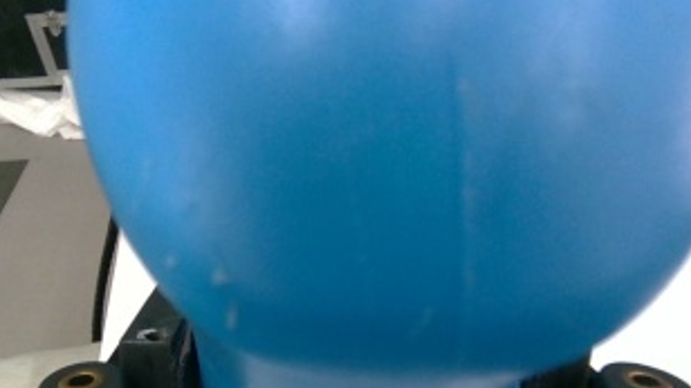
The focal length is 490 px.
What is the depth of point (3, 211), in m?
1.451
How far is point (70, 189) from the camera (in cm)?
152.4
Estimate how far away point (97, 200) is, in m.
1.482
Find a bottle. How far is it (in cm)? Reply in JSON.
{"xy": [395, 189], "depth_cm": 4.2}
